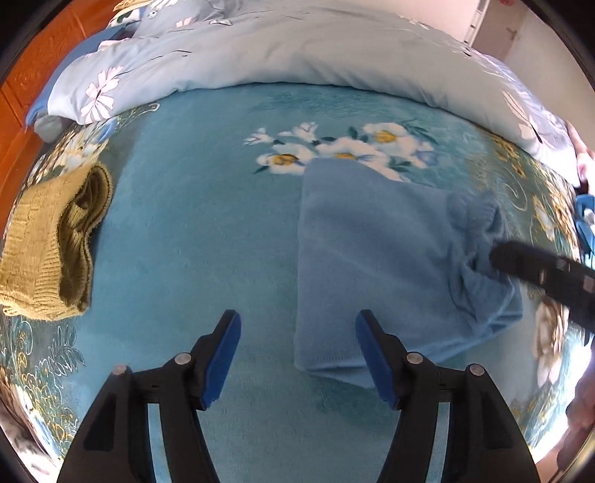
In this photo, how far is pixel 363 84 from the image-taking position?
265mm

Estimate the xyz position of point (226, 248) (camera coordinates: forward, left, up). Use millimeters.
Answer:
(196, 62, 6)

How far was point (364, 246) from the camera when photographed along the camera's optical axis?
6.17 inches

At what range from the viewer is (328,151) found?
0.771 feet

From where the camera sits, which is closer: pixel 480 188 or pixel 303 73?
pixel 480 188

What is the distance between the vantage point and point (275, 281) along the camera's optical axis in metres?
0.186

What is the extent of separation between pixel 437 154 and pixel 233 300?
0.301 metres

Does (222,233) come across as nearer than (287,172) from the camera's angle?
Yes

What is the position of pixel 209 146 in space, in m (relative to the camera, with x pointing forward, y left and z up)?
(0.238, 0.104, 0.131)

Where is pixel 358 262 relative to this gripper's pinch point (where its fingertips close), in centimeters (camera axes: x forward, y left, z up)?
(2.4, -4.3, 3.0)

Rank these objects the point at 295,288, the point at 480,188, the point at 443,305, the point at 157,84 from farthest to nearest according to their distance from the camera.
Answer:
the point at 157,84 → the point at 480,188 → the point at 295,288 → the point at 443,305

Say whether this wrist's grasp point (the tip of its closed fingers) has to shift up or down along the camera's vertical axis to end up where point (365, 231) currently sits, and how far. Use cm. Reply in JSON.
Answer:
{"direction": "up", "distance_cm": 5.2}

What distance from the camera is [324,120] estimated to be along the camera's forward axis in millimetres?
253

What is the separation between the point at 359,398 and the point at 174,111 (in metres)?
0.429

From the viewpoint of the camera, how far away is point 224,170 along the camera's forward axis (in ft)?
0.739

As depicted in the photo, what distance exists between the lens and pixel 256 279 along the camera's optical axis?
0.187m

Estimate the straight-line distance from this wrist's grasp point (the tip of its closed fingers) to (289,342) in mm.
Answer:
52

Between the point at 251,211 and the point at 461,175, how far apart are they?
268 mm

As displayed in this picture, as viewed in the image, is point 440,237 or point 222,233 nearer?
point 440,237

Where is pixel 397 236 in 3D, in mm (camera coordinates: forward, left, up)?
(156, -74, 14)

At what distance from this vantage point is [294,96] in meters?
0.271

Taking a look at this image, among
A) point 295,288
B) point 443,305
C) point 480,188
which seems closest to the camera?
point 443,305

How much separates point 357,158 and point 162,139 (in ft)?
0.843

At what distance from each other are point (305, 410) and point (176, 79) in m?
0.465

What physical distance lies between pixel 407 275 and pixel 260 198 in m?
0.147

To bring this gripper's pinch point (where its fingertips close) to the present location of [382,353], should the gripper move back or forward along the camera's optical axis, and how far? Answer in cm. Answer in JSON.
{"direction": "back", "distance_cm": 4.9}

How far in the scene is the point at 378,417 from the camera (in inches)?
5.70
